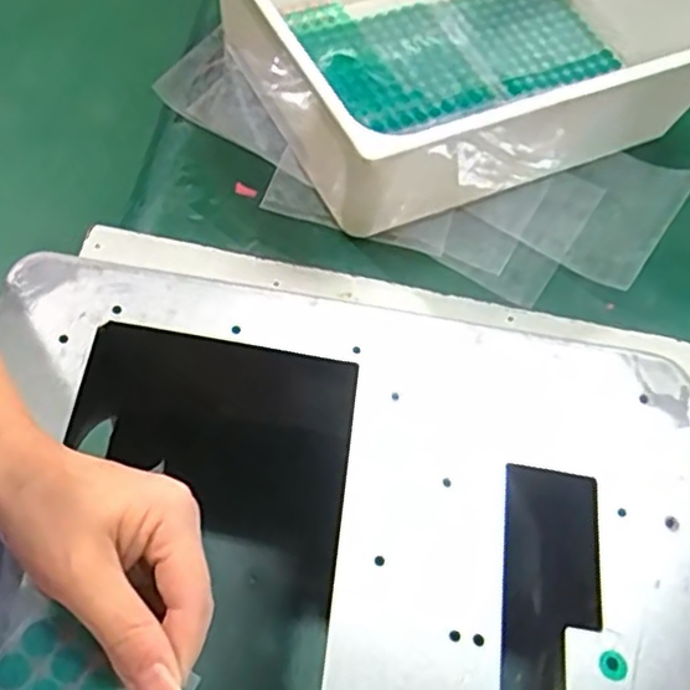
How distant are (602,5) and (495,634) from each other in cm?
58.7

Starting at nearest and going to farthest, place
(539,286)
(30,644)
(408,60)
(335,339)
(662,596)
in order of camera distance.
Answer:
(30,644), (662,596), (335,339), (539,286), (408,60)

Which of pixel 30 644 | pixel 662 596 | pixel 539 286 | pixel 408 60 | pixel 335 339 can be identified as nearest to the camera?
pixel 30 644

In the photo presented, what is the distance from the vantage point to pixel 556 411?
0.381 metres

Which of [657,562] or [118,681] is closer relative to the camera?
[118,681]

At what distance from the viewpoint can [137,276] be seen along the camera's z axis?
1.274 ft

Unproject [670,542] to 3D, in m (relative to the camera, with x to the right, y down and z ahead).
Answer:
(0.144, 0.089, 0.363)

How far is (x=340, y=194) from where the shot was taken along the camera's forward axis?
0.565 m

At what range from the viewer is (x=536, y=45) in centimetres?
69.8

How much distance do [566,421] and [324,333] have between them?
12.2cm

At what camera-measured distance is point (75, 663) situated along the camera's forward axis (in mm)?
255

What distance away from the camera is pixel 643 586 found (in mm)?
351

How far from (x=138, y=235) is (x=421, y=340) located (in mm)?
251

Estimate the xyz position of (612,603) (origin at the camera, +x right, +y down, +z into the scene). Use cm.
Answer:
(11.5, 11.2, 34.9)

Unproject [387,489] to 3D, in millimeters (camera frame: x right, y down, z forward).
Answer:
(19, 66, 358)

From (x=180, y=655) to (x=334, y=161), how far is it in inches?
14.73

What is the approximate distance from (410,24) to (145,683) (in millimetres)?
605

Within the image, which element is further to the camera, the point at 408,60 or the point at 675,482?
the point at 408,60

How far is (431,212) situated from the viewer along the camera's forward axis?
609mm

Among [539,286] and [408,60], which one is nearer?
[539,286]

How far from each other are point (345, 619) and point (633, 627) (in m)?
0.122

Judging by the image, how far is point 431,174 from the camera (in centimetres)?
60.7

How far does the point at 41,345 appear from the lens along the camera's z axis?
1.193 ft
